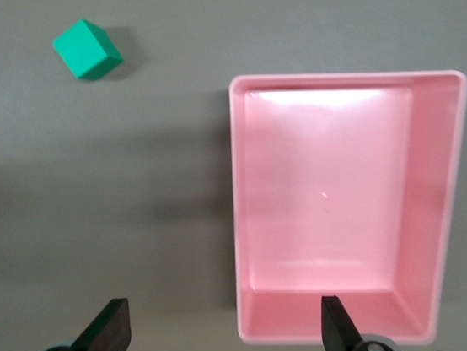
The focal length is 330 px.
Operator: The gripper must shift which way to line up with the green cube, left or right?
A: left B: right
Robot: A
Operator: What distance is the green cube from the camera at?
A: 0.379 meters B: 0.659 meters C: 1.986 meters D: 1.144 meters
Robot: A
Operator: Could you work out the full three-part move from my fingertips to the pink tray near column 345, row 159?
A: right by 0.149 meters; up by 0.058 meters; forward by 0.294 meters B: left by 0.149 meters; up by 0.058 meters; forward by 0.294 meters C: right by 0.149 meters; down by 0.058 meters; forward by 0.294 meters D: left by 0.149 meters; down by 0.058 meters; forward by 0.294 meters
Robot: A
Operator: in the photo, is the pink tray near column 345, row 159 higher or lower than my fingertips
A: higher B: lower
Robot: A
